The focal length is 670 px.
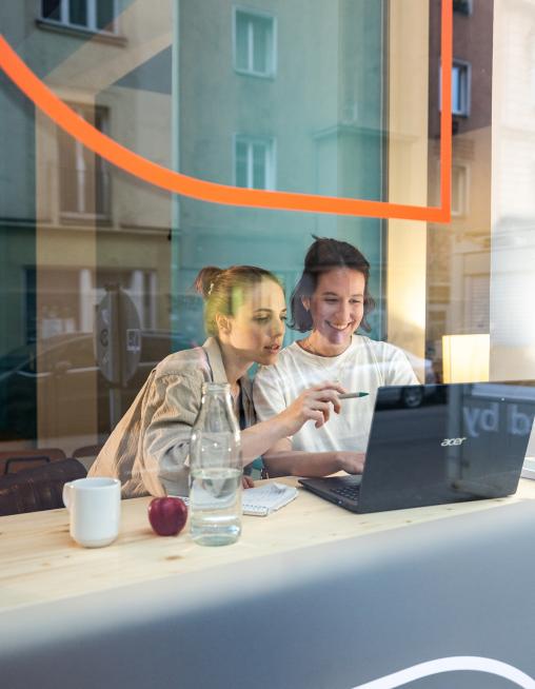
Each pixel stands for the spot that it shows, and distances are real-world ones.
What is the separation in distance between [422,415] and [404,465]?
0.39 feet

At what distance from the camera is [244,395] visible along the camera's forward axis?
235 cm

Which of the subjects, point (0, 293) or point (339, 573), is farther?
point (0, 293)

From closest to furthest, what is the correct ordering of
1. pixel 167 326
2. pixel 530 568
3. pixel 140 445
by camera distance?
pixel 530 568 < pixel 140 445 < pixel 167 326

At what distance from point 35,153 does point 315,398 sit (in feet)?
6.23

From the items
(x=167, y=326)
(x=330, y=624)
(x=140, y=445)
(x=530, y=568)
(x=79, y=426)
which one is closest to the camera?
(x=330, y=624)

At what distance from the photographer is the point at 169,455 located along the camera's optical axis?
6.30ft

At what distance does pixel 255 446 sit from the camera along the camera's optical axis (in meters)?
2.02

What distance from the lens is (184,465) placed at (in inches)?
73.6

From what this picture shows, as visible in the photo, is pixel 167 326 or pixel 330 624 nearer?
pixel 330 624

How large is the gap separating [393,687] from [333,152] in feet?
6.67

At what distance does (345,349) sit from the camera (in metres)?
2.58

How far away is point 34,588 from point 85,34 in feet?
7.62

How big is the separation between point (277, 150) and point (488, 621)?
186 centimetres

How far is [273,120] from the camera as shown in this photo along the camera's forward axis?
2662 millimetres

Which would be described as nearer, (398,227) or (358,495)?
(358,495)

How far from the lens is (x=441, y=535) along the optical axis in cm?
147

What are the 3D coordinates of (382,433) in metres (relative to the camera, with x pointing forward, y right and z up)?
(1.42, 0.25, -0.19)

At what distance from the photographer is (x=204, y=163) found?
2461 millimetres

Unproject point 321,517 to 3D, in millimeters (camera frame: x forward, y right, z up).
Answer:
(1485, 121, -385)

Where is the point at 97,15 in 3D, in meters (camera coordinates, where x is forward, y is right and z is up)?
(2.73, -0.69, 1.34)

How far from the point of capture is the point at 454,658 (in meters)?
1.47

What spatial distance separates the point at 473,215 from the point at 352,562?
6.54ft
